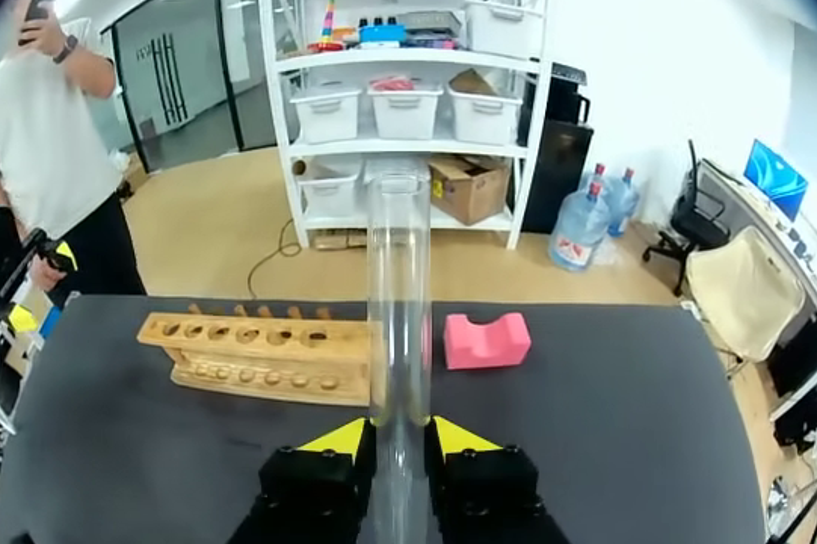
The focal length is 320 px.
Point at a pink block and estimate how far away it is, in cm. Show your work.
Location: (496, 345)
Opposite edges: (487, 326), (488, 368)
Size in pixels = sqrt((488 - 487)^2 + (368 - 326)^2) = 42 px
Physical size ≈ 4.3 cm
Distance from the camera = focal length * physical size / size in pixels = 320 * 4.3 / 42 = 32.8 cm
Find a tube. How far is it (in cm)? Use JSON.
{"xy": [397, 251], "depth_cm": 10.7}
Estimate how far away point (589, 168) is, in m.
1.751
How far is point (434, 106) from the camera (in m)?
1.122
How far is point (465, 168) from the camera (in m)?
1.415
